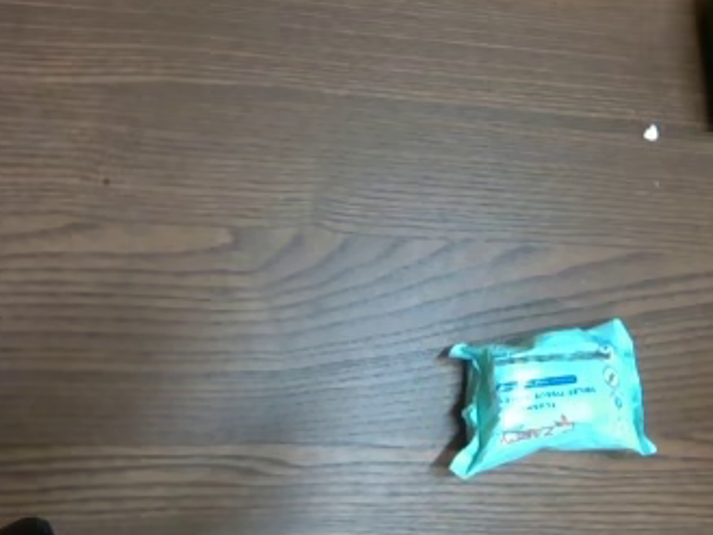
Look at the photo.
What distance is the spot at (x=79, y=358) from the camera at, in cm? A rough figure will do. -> roughly 39 centimeters
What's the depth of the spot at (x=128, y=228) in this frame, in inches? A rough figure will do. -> roughly 16 inches
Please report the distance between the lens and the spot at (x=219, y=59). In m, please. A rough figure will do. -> roughly 0.44 meters
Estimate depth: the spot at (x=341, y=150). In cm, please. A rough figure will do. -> roughly 44 centimeters
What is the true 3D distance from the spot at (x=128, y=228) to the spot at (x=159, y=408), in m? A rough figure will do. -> roughly 0.10 meters
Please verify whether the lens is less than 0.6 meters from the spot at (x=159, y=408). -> yes
